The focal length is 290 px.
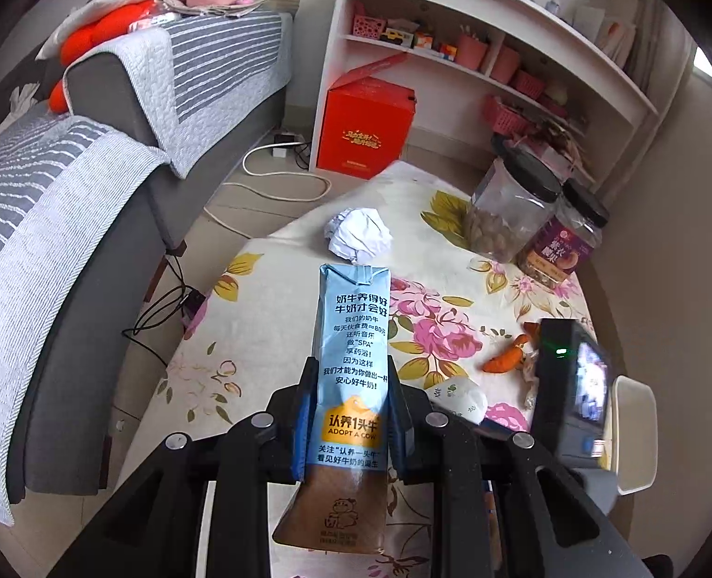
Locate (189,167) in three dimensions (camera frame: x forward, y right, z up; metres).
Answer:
(0.490, -0.348, 0.259)

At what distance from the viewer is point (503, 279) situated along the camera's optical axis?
1.284 ft

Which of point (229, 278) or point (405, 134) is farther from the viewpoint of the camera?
point (405, 134)

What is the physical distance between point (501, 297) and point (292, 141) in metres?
0.854

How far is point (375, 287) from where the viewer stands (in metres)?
0.121

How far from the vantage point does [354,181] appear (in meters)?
0.891

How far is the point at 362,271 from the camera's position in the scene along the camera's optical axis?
127mm

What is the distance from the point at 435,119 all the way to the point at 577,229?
0.950 m

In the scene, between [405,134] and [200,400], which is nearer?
[200,400]

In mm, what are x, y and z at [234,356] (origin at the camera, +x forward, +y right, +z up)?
(257, -119, -66)

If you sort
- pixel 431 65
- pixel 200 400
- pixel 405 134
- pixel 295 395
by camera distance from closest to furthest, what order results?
pixel 295 395, pixel 200 400, pixel 405 134, pixel 431 65

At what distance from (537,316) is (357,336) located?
1.238 ft

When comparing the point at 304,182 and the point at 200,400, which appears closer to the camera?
the point at 200,400

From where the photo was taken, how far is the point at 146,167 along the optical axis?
0.981ft

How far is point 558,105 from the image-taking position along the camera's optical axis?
0.673 metres

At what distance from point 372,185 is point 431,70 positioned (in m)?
0.831

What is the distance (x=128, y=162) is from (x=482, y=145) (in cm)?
127.2

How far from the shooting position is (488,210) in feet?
1.172

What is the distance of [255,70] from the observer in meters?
0.578

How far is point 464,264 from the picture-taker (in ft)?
1.287

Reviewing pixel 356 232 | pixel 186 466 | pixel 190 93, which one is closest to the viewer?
pixel 186 466

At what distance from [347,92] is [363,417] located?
86.5 cm

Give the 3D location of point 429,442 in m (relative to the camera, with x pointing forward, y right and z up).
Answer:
(0.071, 0.021, -0.043)
